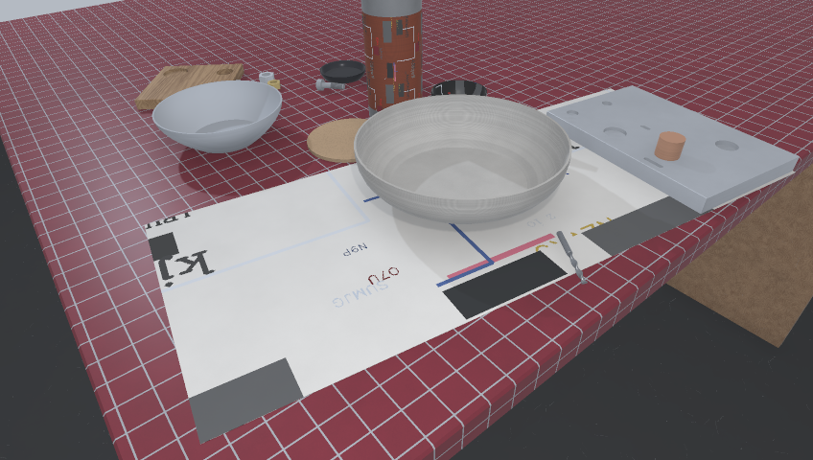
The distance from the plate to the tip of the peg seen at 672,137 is 2.0 centimetres.
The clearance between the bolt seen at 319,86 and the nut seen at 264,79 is 7.2 centimetres.
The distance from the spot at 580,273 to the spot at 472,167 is 16.8 centimetres.
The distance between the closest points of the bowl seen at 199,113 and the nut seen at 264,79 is 9.2 centimetres.
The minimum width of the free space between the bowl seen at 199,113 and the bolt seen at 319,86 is 9.0 centimetres.
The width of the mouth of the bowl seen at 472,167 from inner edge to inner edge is 19.3 centimetres.
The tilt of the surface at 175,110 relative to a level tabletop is 56°.
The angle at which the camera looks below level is 38°.
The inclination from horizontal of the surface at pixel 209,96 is 57°.
